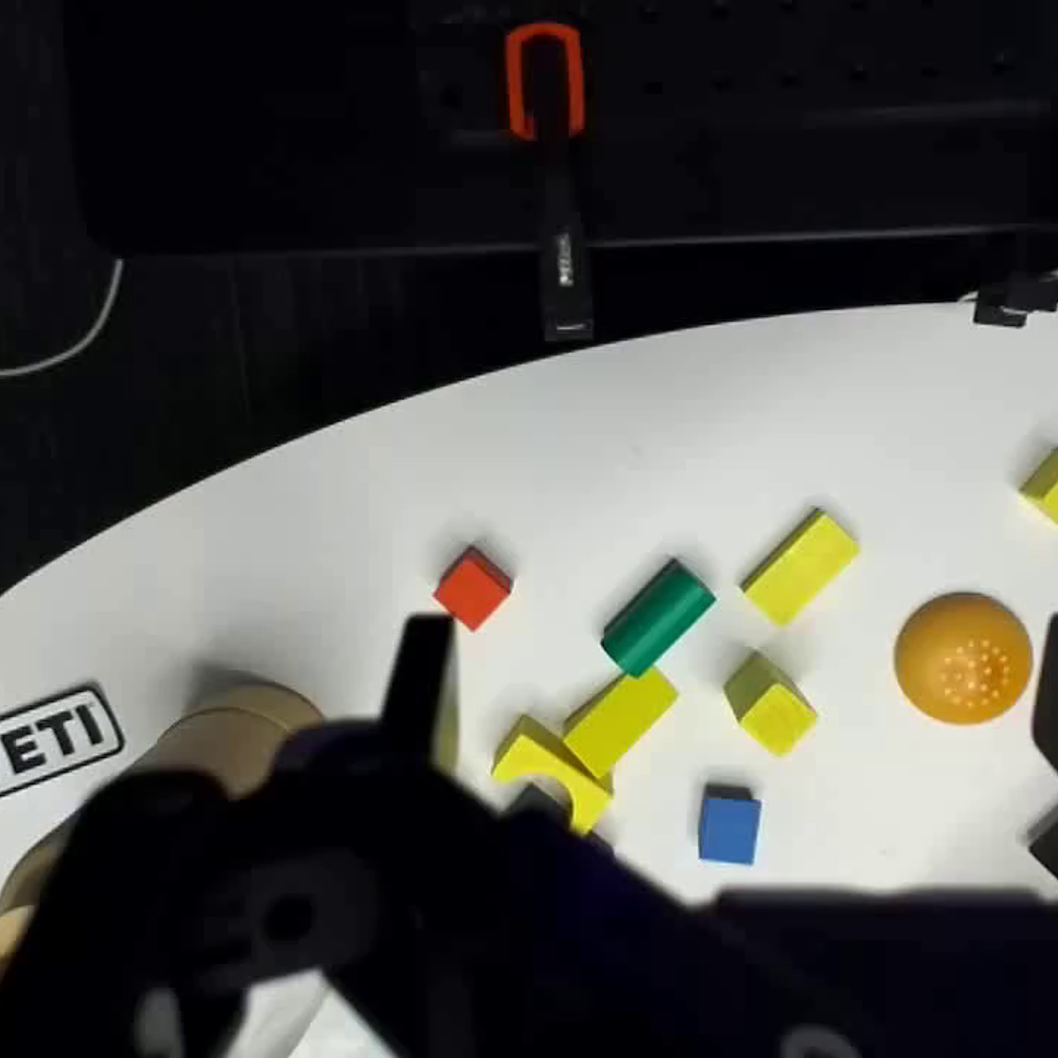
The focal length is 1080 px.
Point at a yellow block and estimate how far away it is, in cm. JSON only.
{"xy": [810, 556], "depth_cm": 55.4}
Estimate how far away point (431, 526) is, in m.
0.579
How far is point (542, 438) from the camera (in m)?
0.569
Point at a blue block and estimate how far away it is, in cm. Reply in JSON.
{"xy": [732, 810], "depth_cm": 58.3}
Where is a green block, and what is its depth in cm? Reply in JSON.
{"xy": [673, 600], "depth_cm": 54.8}
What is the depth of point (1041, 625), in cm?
57.3
